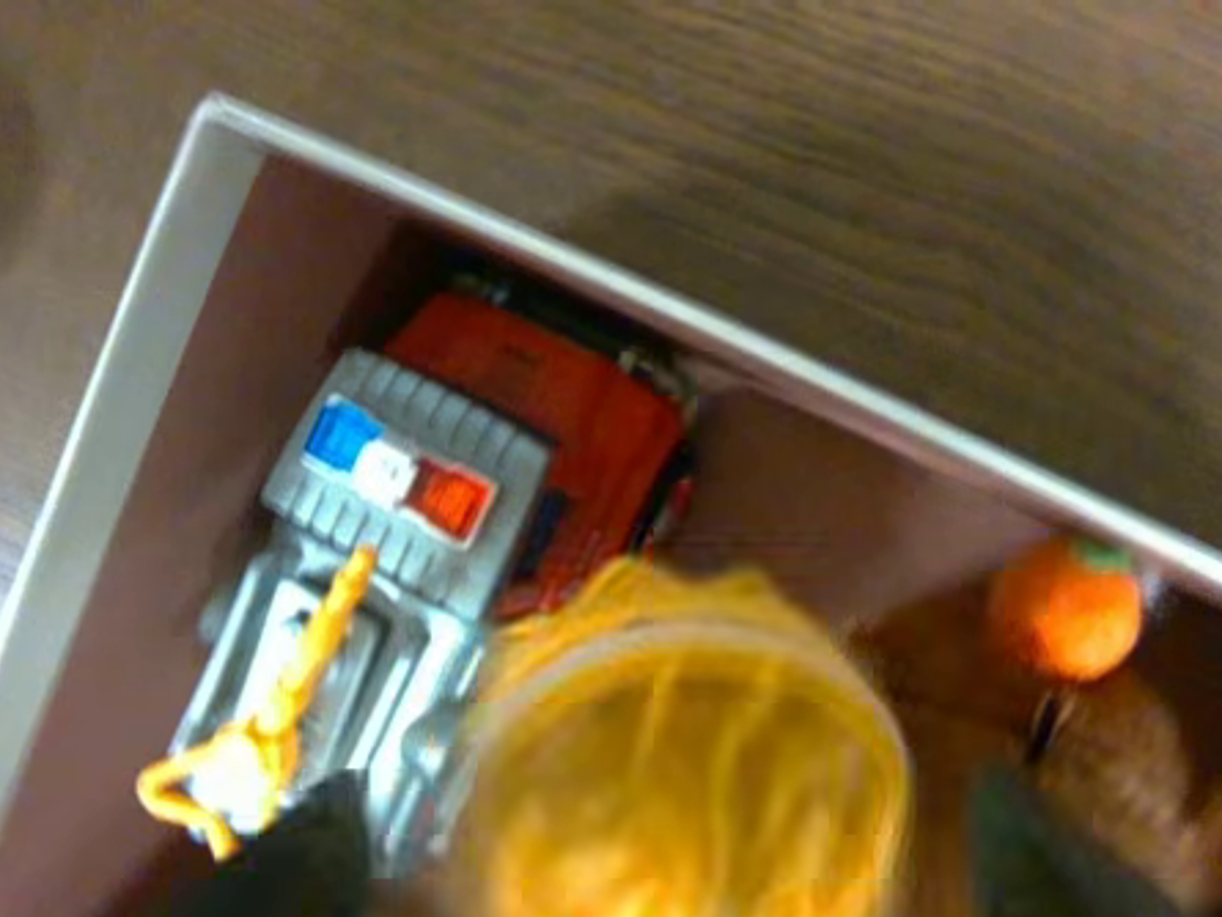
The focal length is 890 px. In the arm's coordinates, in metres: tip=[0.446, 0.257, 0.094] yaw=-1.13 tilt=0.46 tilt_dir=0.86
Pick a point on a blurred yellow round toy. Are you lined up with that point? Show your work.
Blurred yellow round toy: at (682, 783)
Where the gripper would land: (689, 735)
Gap right in the image ≈ -0.001 m
Gap up in the image ≈ -0.006 m
Image right, in the arm's axes = (cos(yaw), sin(yaw)) = (cos(-1.13), sin(-1.13)) = (0.427, -0.904)
Image up, in the arm's axes = (-sin(yaw), cos(yaw)) = (0.904, 0.427)
Move = gap right × image right + gap up × image up = -0.001 × (0.427, -0.904) + (-0.006) × (0.904, 0.427) = (-0.006, -0.002) m
Goal = tip + move = (0.446, 0.257) + (-0.006, -0.002) = (0.440, 0.255) m
Distance to move = √((-0.006)² + (-0.002)²) = 0.006 m
Lined up (within 0.02 m)? 0.006 < 0.02, so yes
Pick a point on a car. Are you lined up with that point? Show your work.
Car: at (473, 523)
Where the gripper would land: (689, 735)
Gap right in the image ≈ -0.033 m
Gap up in the image ≈ 0.029 m
Image right, in the arm's axes = (cos(yaw), sin(yaw)) = (cos(-1.13), sin(-1.13)) = (0.427, -0.904)
Image up, in the arm's axes = (-sin(yaw), cos(yaw)) = (0.904, 0.427)
Move = gap right × image right + gap up × image up = -0.033 × (0.427, -0.904) + 0.029 × (0.904, 0.427) = (0.012, 0.042) m
Goal = tip + move = (0.446, 0.257) + (0.012, 0.042) = (0.458, 0.299) m
Distance to move = √(0.012² + 0.042²) = 0.044 m
Lined up (within 0.02 m)? 0.044 ≥ 0.02, so no
